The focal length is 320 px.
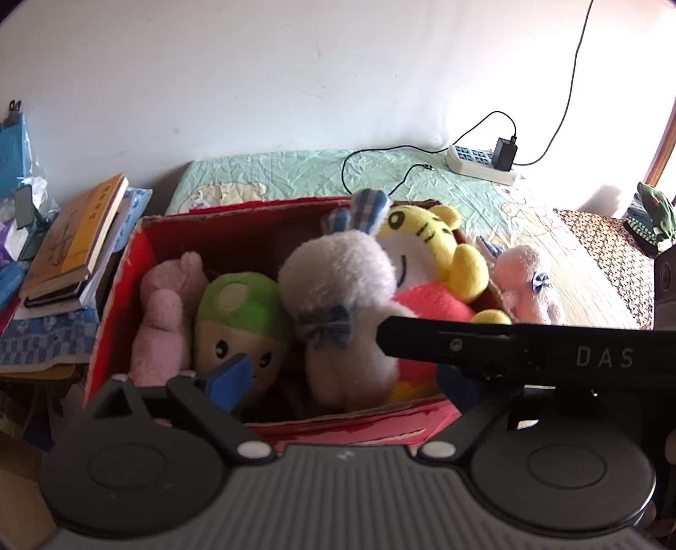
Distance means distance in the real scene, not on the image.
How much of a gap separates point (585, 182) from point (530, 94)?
45.7 cm

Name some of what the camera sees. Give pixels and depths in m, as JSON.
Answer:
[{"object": "white bunny", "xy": [342, 292], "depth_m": 0.186}, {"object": "pink bunny", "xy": [164, 317], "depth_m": 0.178}, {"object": "red box", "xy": [338, 423], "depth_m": 0.154}, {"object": "green mushroom plush", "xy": [241, 313], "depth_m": 0.196}, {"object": "power strip", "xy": [477, 163], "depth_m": 0.594}, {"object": "yellow tiger", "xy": [426, 237], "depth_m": 0.230}]

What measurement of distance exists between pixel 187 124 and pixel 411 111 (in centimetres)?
47.0

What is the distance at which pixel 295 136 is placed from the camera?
0.599m

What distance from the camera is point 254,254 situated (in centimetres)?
28.8

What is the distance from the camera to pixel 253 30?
41.4 centimetres

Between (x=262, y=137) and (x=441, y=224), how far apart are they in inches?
19.36

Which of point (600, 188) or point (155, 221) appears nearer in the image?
point (155, 221)

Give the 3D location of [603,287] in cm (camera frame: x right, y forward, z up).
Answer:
(45.4, 42.2, -1.0)

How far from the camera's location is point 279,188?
0.513 meters

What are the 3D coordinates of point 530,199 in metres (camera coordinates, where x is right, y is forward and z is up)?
(0.395, 0.584, 0.177)

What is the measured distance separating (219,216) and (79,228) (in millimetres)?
335

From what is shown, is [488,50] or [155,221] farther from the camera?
[488,50]

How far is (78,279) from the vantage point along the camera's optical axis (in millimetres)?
313

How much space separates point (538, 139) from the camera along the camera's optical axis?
0.694 metres

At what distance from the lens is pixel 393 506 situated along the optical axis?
0.144 ft

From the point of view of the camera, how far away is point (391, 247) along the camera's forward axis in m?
0.238

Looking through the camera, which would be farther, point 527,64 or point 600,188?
point 600,188
